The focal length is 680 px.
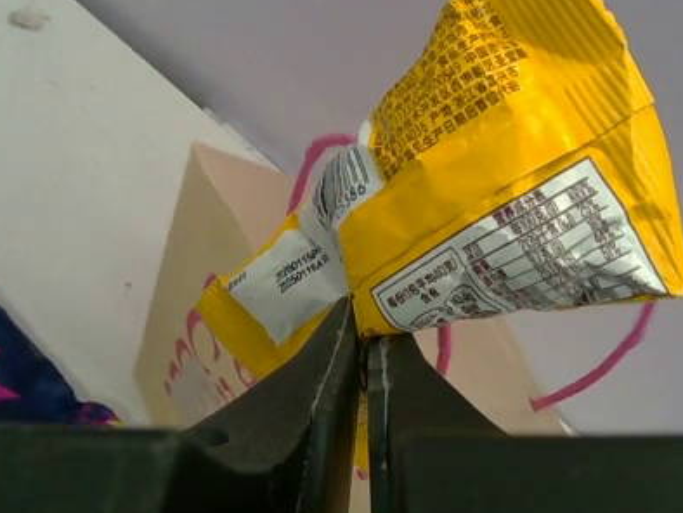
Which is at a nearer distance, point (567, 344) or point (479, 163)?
point (479, 163)

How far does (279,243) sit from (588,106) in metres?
0.080

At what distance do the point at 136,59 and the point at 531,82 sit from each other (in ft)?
1.906

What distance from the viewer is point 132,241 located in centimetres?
53.0

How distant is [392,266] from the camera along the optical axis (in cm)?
11.4

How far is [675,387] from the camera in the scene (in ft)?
1.656

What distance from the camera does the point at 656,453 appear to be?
3.2 cm

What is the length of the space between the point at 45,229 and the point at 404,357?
46.5 cm

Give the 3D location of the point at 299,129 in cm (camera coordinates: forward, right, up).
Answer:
(57.9, -3.5, 10.8)

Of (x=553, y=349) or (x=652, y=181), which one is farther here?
(x=553, y=349)

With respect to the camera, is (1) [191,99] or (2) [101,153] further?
(1) [191,99]

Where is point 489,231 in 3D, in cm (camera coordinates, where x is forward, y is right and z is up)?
(10.3, 2.3, 0.4)

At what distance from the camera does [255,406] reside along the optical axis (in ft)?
0.291

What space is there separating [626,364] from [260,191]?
1.224 feet

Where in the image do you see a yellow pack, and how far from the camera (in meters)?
(508,162), 0.100 meters

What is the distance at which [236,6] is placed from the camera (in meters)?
0.537

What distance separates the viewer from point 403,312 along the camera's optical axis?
0.116m

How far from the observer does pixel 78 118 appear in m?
0.568
